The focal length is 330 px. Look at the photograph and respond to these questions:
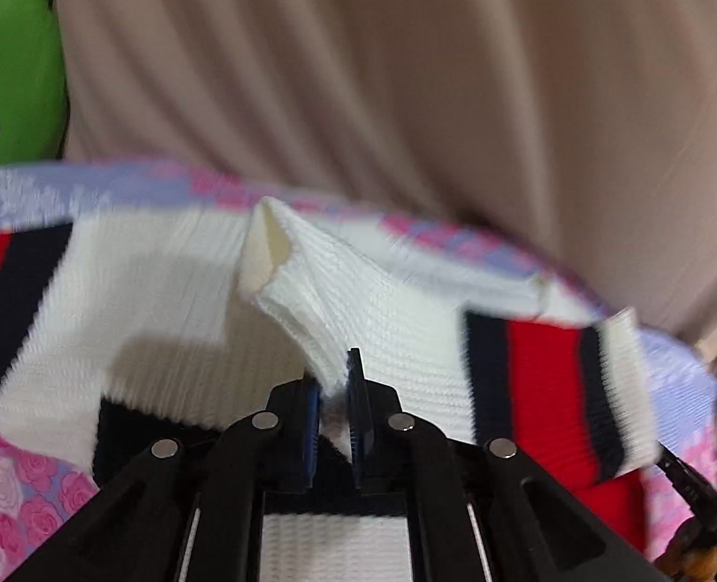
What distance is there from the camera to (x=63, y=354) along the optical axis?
0.127 m

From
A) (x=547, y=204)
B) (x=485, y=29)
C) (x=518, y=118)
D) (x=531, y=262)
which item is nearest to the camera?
(x=485, y=29)

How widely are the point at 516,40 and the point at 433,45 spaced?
2.47 inches

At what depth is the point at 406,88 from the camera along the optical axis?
226 mm

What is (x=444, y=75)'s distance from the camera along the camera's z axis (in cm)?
20.3

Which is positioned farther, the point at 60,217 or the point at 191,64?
the point at 191,64

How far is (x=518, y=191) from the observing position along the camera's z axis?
10.91 inches

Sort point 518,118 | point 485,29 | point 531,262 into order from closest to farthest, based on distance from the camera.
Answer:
point 485,29
point 518,118
point 531,262

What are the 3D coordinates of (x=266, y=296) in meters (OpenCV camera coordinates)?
(-0.031, 0.002, 0.107)

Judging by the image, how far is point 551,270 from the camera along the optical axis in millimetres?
359

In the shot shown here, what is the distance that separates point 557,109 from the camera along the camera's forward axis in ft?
0.642

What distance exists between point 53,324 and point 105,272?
49 millimetres

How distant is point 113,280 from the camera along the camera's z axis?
0.162 m

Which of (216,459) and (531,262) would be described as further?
(531,262)

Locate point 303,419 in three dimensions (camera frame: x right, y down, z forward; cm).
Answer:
(-1.4, 3.5, 8.3)

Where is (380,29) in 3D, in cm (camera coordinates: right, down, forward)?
(2.0, -19.1, 18.6)

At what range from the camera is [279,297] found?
0.358 ft

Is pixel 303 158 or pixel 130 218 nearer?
pixel 130 218

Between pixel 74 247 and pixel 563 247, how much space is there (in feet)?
1.488

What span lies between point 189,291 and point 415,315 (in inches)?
5.60

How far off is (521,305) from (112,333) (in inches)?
12.53

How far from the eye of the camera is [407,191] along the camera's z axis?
337mm

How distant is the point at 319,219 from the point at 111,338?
19.8 centimetres
